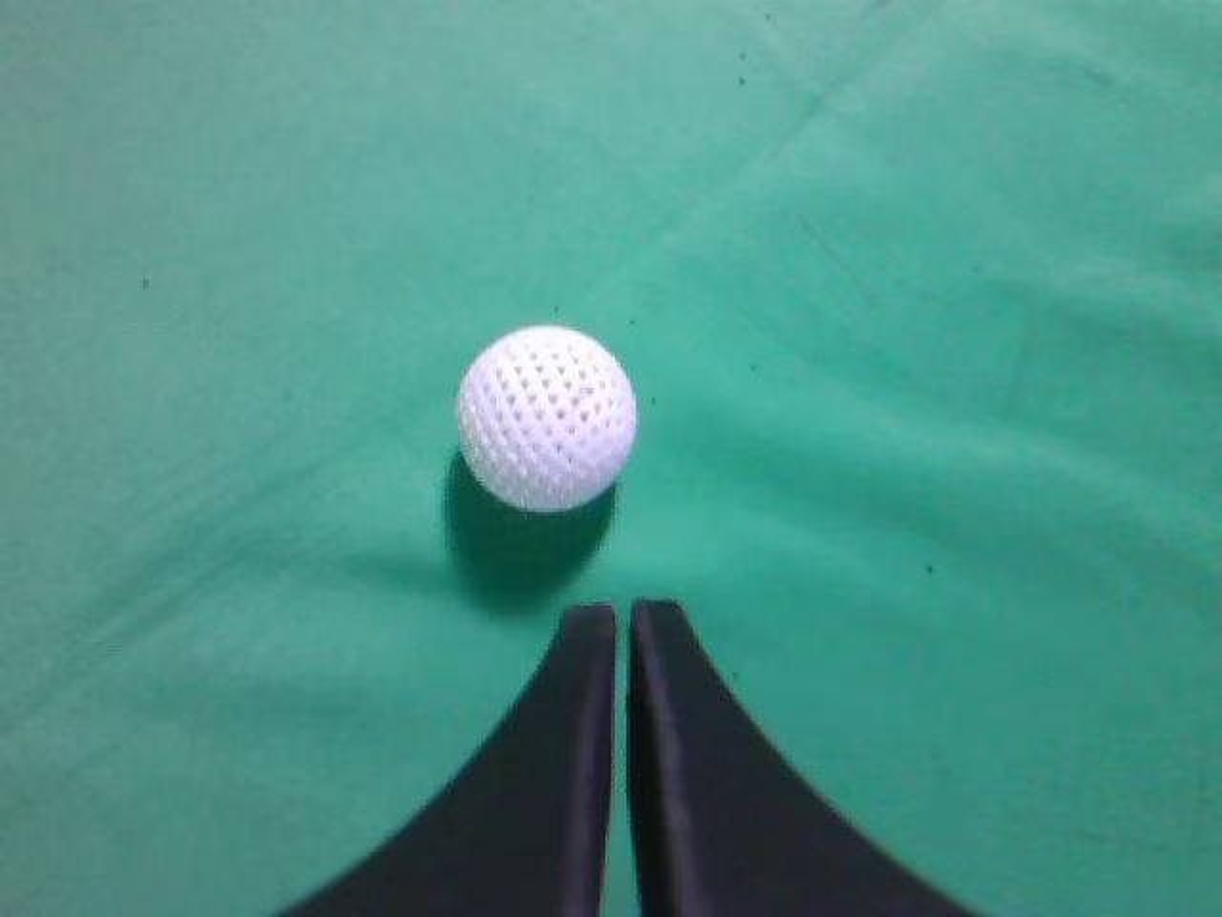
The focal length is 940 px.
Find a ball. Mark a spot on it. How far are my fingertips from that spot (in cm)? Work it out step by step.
Where the fingertips would meet: pixel (628, 674), depth ≈ 12.0 cm
Ball: pixel (545, 396), depth ≈ 19.0 cm
Ahead = object depth − fingertip depth = 19.0 − 12.0 = 7.0 cm
Right of the fingertips ≈ -1.6 cm
Down from the fingertips ≈ -3.8 cm
Total distance = √(ahead² + right² + down²) = √(7.0² + (-1.6)² + (-3.8)²) = 8.1 cm
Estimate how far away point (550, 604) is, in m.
0.23
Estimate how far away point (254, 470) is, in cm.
22.8
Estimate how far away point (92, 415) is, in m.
0.23
